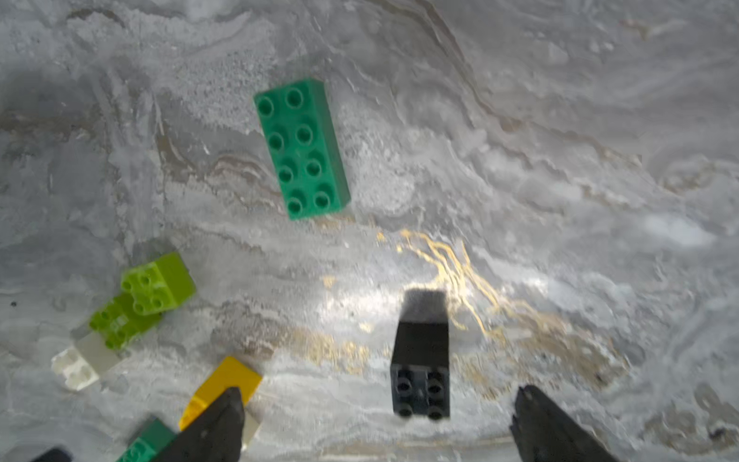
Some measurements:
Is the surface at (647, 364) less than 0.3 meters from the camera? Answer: yep
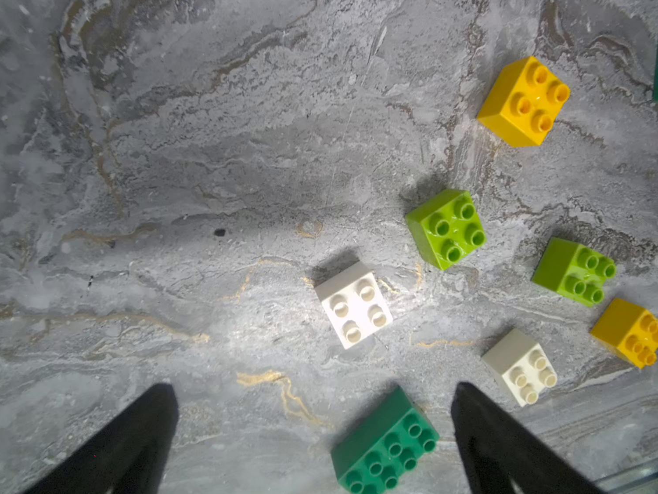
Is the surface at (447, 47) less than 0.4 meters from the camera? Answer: yep
